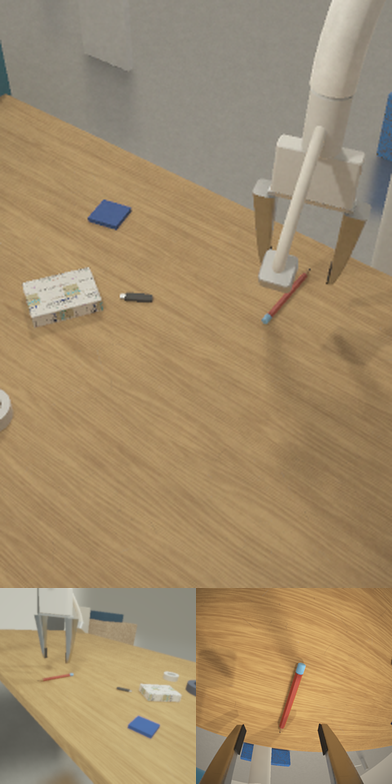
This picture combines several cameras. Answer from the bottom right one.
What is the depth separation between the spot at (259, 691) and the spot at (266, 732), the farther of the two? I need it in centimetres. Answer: Roughly 4.1cm.
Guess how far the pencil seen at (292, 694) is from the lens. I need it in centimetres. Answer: Roughly 14.7cm.
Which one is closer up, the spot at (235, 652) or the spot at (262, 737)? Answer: The spot at (235, 652).
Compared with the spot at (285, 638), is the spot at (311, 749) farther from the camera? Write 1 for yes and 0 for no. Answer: 1
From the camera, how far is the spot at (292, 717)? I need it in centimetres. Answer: Roughly 17.8cm.
